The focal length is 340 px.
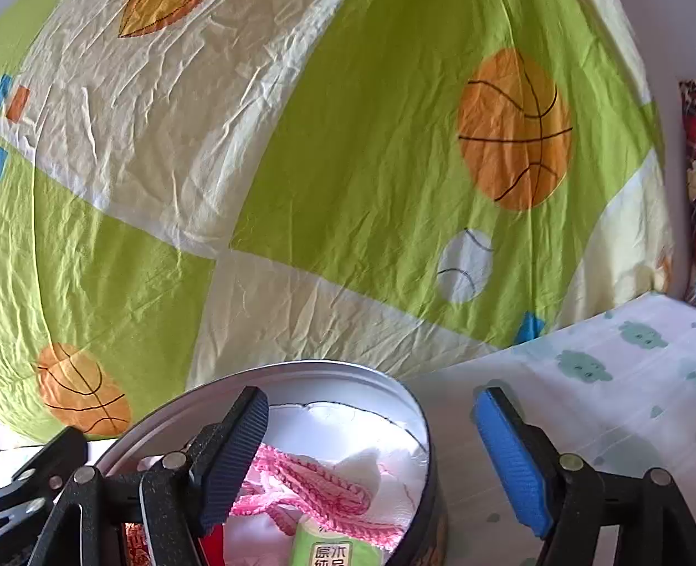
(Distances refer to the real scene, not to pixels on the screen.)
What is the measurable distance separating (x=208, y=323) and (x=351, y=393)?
5.94 inches

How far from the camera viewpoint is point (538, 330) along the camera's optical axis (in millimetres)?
331

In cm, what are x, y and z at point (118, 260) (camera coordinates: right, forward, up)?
(-21.2, 26.1, 2.4)

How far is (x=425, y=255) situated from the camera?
1.015 ft

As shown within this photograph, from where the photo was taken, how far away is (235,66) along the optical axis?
0.772 ft

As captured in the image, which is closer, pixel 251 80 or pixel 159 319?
pixel 251 80

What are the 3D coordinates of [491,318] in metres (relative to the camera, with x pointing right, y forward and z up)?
(0.146, 0.325, -0.035)

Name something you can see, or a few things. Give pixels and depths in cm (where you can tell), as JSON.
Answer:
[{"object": "tin", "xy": [425, 452]}, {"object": "green tissue pack", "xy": [331, 563], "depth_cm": 12.6}]

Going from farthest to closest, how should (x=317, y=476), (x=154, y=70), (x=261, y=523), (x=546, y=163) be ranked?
1. (x=546, y=163)
2. (x=154, y=70)
3. (x=261, y=523)
4. (x=317, y=476)

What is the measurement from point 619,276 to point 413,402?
1.057 feet

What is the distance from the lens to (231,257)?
0.287 metres

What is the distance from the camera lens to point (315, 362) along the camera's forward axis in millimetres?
286

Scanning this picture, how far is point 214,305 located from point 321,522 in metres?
0.228

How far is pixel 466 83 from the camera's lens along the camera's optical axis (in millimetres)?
266

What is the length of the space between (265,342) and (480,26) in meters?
0.385

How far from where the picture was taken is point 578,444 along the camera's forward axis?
0.177 m

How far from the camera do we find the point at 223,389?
301mm

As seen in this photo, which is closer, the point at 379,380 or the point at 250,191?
the point at 379,380
